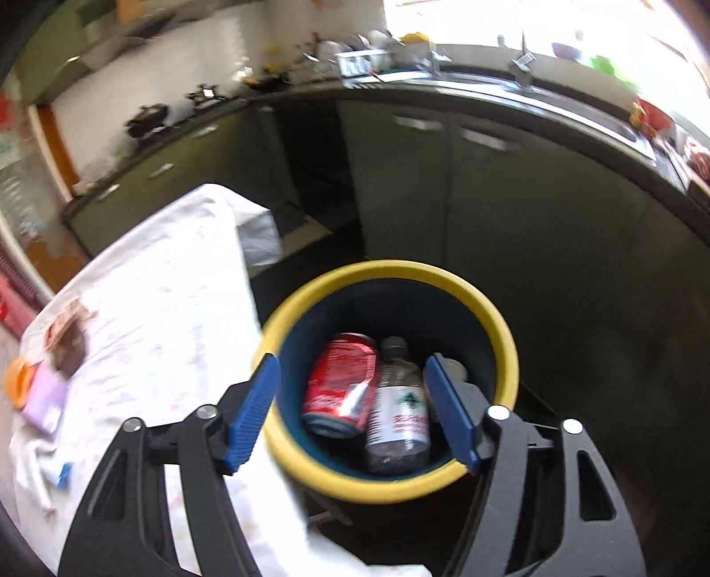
How far away from the viewer does the bin at (506,351) sit, in centimetres? Round it. Digits only.

20

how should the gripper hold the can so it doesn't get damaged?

gently around its sides, without crushing it

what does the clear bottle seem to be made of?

clear plastic

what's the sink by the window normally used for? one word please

washing

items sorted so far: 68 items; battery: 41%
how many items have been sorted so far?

68 items

